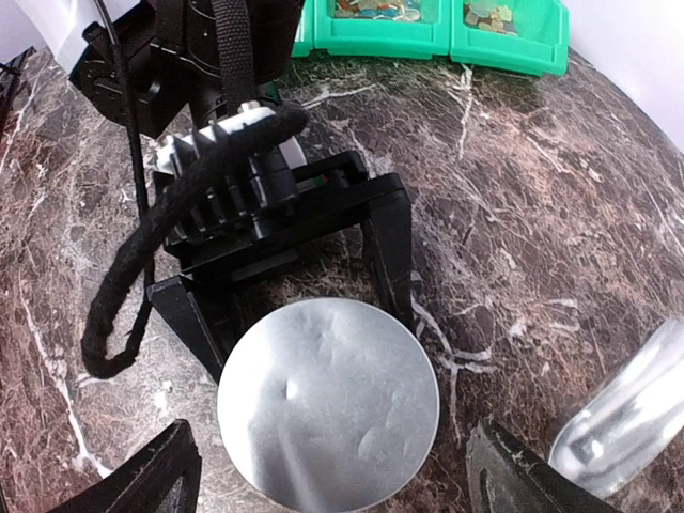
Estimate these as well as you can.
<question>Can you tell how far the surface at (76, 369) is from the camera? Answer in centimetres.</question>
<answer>20</answer>
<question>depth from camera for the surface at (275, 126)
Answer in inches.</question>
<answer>3</answer>
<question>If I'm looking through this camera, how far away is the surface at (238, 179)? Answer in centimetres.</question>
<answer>13</answer>
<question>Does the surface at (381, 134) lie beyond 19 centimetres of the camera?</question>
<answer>yes</answer>
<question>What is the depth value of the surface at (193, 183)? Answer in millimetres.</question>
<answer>78</answer>
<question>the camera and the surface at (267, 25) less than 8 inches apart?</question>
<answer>yes</answer>
